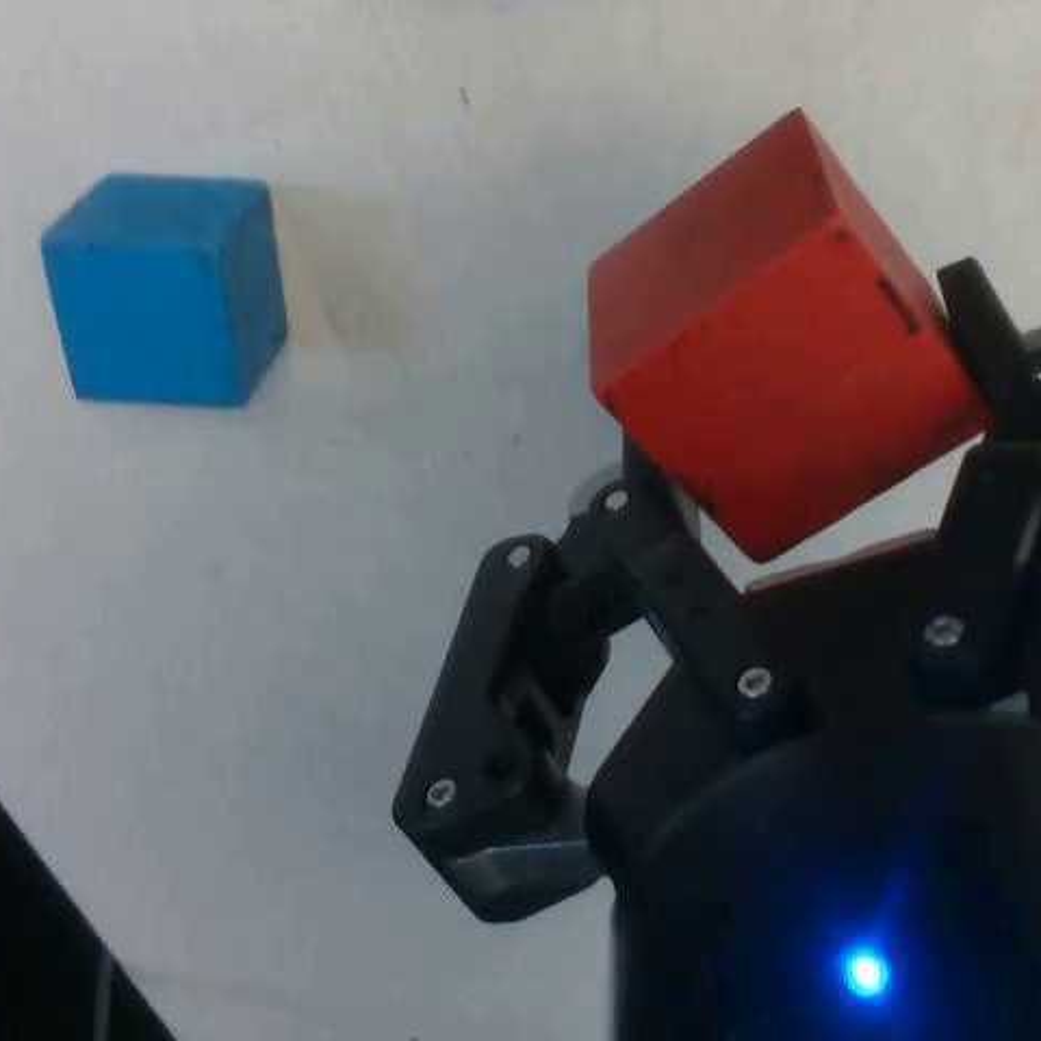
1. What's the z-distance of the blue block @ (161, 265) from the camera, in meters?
It's about 0.357 meters away.
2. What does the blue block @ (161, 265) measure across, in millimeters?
It's about 66 millimeters across.
